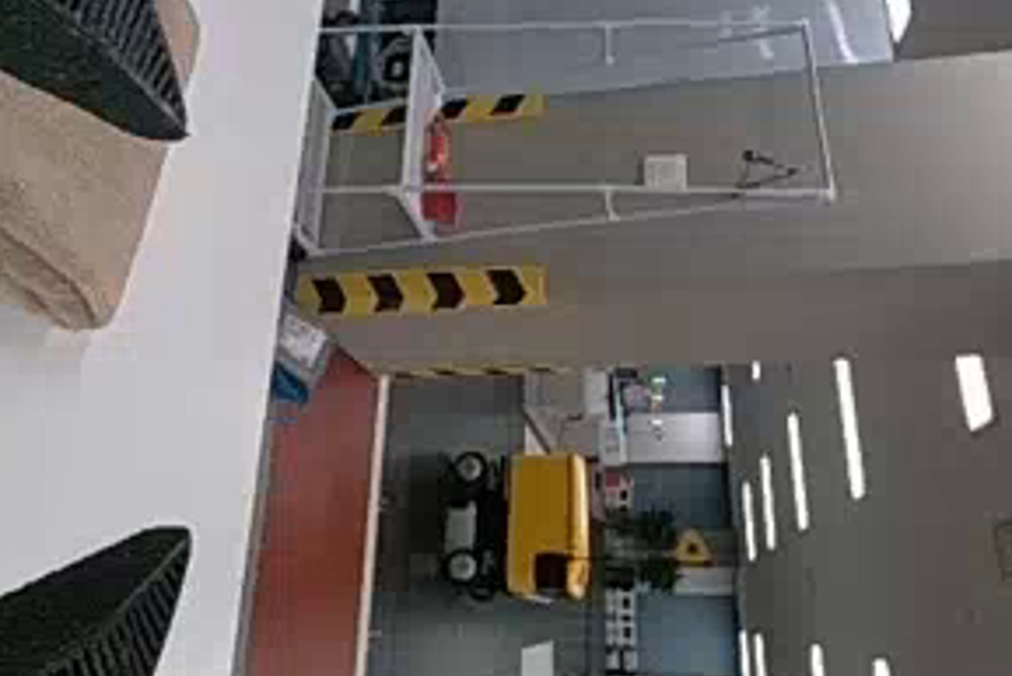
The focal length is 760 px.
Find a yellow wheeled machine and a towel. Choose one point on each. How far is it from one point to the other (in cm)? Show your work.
Yellow wheeled machine: at (520, 544), depth ~ 399.7 cm
Towel: at (8, 183), depth ~ 29.0 cm
Offset in the image plane ~ 123.4 cm
Depth offset = 399.7 - 29.0 = 370.7 cm
Total distance = sqrt(offset in the image plane**2 + depth offset**2) = sqrt(123.4**2 + 370.7**2) = 390.7 cm
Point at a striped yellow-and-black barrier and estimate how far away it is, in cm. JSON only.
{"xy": [414, 288], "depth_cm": 236.4}
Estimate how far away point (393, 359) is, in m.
2.892
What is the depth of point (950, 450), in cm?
415.1
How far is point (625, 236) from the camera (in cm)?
226.0
